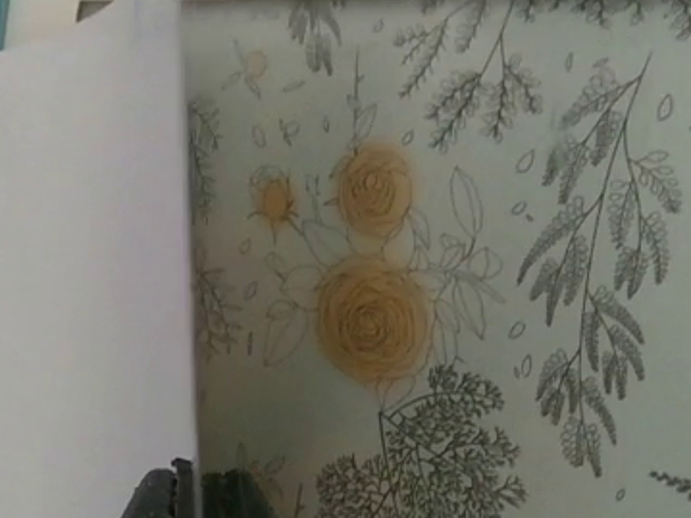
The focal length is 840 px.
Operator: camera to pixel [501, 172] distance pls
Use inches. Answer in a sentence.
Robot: Looking through the camera, pixel [501, 172] is about 9.9 inches away.
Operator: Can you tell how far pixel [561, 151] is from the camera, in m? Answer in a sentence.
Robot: Relative to the camera, pixel [561, 151] sits at a depth of 0.241 metres.
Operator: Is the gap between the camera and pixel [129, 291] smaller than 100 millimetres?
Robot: no
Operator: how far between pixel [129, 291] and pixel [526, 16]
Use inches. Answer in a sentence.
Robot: The real-world distance between pixel [129, 291] and pixel [526, 16] is approximately 6.6 inches.
